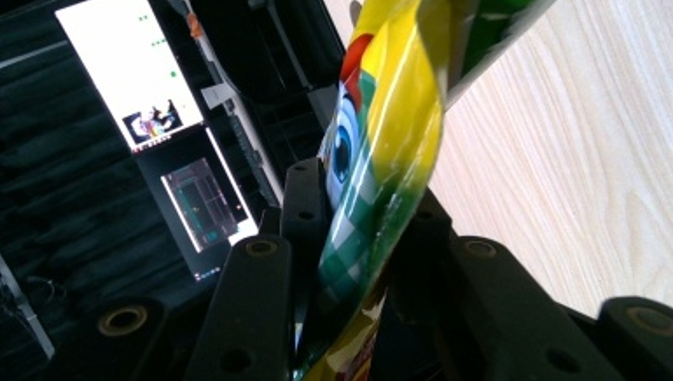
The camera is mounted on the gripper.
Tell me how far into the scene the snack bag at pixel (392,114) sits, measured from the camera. 6 centimetres
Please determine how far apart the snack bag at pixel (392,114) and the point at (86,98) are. 247 centimetres
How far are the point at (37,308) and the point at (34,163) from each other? 82 centimetres
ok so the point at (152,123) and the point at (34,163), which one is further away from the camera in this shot The point at (34,163)
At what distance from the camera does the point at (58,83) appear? 201 centimetres
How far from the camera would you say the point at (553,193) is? 33 centimetres
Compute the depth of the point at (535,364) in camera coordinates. 5 centimetres
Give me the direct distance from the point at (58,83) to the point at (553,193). 248 centimetres
